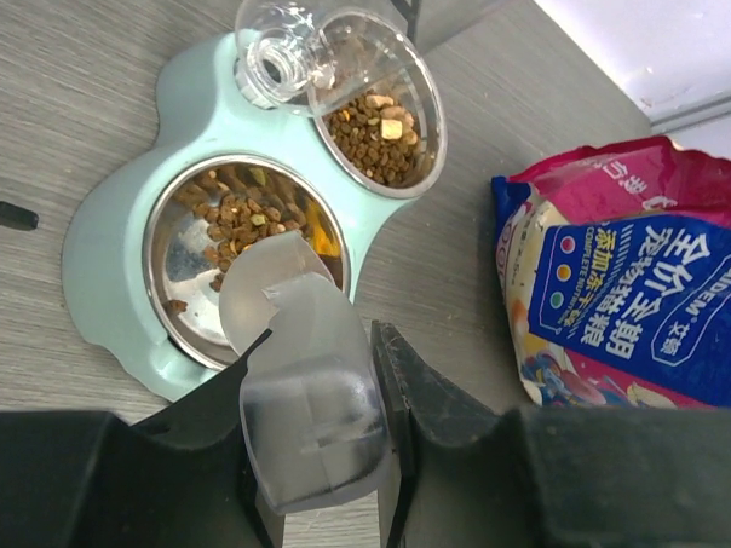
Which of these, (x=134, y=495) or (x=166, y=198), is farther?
(x=166, y=198)

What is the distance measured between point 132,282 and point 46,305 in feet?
0.18

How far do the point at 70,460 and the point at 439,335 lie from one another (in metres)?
0.42

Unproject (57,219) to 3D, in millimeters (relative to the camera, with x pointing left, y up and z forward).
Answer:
(156, 28, 256)

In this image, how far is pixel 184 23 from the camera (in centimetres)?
32.0

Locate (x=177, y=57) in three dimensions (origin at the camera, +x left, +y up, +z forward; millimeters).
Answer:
(111, 128, 300)

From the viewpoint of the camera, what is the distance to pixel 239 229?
277 mm

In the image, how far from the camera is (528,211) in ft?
1.46

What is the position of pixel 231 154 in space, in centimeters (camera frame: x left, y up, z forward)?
(7.0, 6.2, 26.8)

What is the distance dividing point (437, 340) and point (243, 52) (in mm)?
272

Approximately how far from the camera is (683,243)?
0.32m

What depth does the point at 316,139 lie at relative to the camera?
0.31 meters

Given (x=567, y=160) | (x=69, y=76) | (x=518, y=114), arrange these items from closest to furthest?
(x=69, y=76), (x=567, y=160), (x=518, y=114)

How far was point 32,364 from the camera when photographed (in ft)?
0.79

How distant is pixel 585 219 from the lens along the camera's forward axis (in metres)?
0.41

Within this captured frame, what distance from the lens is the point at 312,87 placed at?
0.29 m

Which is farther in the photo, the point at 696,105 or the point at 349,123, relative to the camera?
the point at 696,105

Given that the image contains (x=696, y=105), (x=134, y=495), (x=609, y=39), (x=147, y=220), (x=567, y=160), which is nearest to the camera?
(x=134, y=495)

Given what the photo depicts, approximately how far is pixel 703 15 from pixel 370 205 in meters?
0.62

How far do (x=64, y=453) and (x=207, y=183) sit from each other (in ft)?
0.81

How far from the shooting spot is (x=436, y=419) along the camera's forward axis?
0.08 m

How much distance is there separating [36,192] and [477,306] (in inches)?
14.07

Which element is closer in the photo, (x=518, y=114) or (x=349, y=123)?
(x=349, y=123)
